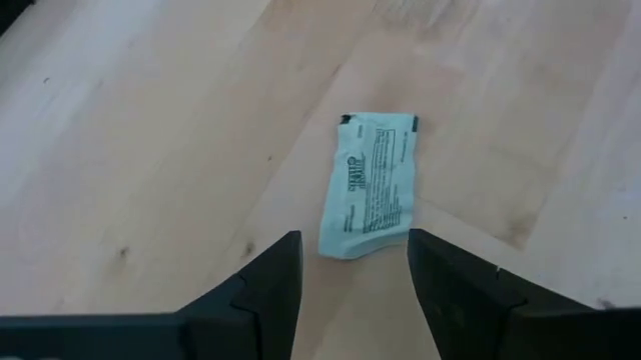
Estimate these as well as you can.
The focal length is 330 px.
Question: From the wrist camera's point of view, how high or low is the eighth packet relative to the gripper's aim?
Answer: up by 0.6 in

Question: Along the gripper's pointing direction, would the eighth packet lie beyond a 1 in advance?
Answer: no

